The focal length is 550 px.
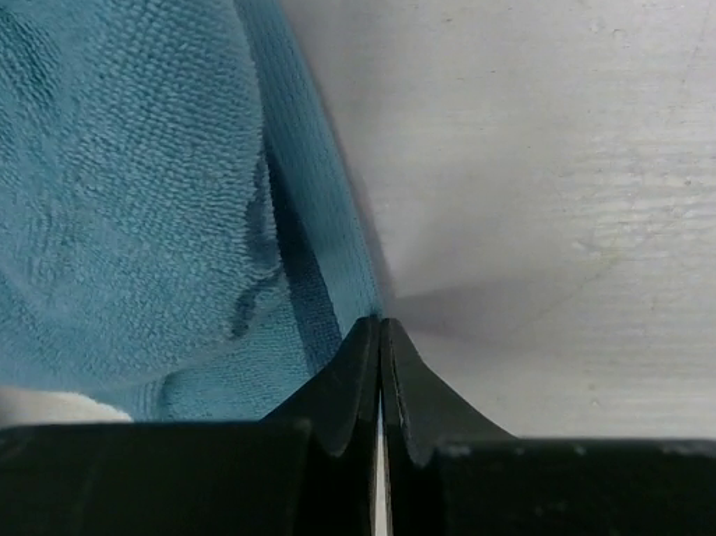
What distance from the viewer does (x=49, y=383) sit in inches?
6.22

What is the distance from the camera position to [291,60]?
12.8cm

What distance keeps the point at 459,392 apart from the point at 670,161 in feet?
0.27

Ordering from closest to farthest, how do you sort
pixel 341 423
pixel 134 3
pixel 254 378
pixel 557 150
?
pixel 341 423
pixel 134 3
pixel 557 150
pixel 254 378

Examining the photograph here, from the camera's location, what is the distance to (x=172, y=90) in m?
0.11

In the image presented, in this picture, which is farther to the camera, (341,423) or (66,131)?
(66,131)

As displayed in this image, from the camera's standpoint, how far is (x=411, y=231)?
14.3cm

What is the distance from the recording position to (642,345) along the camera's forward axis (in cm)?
13.9

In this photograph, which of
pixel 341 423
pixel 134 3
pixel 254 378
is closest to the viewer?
pixel 341 423

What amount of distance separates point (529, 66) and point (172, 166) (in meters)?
0.08

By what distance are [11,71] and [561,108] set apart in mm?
121

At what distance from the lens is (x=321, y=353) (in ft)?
0.53

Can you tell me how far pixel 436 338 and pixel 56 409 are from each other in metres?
0.15

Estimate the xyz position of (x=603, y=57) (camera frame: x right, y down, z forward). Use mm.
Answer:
(53, -45, 115)

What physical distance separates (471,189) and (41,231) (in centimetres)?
10.5

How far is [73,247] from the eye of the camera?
134 mm

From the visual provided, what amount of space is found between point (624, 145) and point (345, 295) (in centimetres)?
7.9

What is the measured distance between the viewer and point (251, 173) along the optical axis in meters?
0.12

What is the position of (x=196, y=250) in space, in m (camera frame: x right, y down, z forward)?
(-0.036, -0.004, 0.124)

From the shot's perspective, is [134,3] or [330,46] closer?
[134,3]

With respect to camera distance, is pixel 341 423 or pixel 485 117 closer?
pixel 341 423

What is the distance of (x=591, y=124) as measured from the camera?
0.12 m

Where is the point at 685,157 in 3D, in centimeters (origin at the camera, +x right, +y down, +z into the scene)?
(7.3, -2.5, 11.8)
